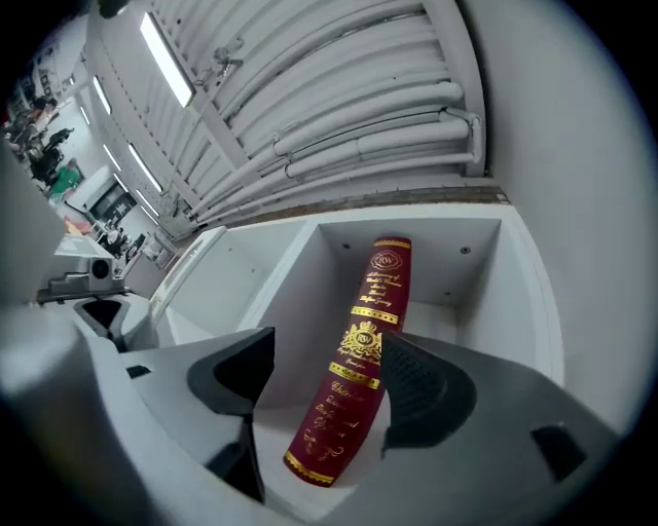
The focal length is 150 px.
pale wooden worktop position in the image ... No pale wooden worktop in view
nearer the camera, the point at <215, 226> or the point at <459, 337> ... The point at <459, 337>
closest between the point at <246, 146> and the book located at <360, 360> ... The book located at <360, 360>
